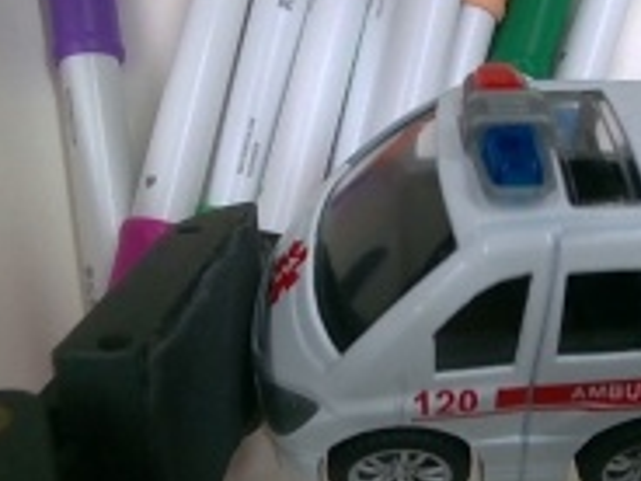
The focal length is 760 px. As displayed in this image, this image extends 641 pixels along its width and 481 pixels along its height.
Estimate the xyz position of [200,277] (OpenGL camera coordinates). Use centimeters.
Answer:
(-1.2, -0.4, -8.3)

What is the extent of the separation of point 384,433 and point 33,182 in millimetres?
139

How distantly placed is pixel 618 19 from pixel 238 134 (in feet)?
0.363

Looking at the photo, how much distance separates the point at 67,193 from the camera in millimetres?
203

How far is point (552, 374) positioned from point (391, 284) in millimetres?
20

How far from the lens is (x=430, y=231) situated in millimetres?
81

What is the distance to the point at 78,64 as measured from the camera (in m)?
0.196

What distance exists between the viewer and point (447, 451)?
0.084m

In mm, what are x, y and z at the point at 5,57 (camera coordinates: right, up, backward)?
(-75, 45, -195)

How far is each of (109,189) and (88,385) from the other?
132 millimetres

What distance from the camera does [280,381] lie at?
88mm

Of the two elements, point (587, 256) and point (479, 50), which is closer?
point (587, 256)

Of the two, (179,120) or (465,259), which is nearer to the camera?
(465,259)

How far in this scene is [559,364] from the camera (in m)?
0.079

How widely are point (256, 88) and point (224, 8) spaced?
0.023 meters

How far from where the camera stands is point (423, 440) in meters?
0.084

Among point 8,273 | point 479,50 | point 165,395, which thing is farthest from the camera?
point 479,50

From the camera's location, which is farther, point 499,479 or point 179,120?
point 179,120

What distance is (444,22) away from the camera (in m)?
0.193

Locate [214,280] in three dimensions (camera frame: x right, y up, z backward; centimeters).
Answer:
(-1.1, -0.4, -8.3)

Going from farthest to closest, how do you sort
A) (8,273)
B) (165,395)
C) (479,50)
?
(479,50), (8,273), (165,395)

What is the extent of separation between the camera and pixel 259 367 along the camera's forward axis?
0.092 meters

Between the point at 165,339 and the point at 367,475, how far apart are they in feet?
0.099
